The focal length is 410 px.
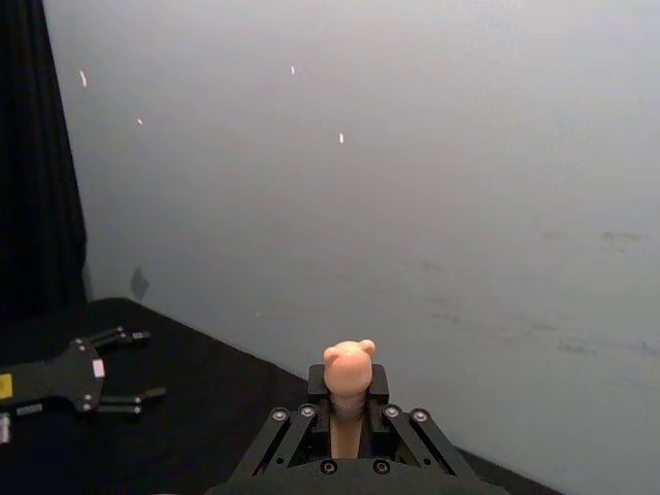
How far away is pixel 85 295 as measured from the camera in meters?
0.971

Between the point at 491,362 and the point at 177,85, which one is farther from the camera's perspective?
the point at 177,85

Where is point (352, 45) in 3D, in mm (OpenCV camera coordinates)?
(29, -238, 475)

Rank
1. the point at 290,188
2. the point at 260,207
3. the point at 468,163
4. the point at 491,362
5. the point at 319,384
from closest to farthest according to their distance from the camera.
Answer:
the point at 319,384
the point at 468,163
the point at 491,362
the point at 290,188
the point at 260,207

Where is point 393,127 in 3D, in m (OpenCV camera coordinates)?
(0.076, -0.139, 0.468)

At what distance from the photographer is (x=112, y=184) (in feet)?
2.693

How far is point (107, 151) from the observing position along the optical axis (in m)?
0.807

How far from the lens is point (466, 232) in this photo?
0.447m

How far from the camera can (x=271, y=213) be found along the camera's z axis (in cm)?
60.1

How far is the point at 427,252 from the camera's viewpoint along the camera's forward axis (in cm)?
47.7

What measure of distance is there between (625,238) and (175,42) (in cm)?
66.0

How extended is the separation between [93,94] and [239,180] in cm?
41.9

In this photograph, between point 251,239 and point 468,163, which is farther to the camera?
point 251,239

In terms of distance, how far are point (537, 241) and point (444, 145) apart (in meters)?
0.138

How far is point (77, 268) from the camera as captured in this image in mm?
936

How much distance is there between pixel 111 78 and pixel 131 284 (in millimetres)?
408

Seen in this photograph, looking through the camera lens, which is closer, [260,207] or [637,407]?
[637,407]

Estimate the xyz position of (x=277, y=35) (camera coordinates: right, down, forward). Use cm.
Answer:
(-6.5, -27.8, 52.9)

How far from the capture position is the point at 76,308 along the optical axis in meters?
0.806

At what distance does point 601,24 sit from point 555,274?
227mm

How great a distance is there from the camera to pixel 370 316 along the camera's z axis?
1.775 ft

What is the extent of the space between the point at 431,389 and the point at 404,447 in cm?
42.2

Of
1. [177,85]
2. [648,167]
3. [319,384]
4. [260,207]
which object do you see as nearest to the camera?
[319,384]
